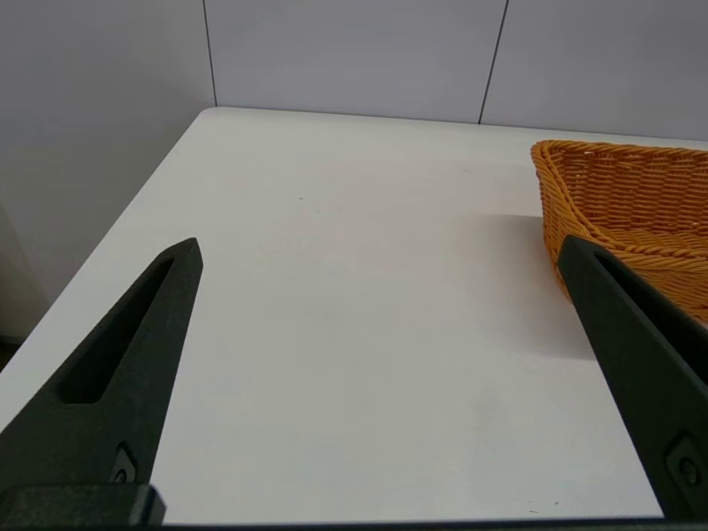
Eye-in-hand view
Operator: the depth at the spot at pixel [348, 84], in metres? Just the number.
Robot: 0.687
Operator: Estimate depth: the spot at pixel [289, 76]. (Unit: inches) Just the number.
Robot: 26.9
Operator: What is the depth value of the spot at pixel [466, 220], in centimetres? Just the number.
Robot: 50.9
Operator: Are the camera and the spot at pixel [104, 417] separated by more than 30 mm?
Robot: yes
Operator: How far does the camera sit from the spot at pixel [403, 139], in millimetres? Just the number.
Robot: 657
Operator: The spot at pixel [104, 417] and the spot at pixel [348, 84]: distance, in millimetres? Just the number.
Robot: 678
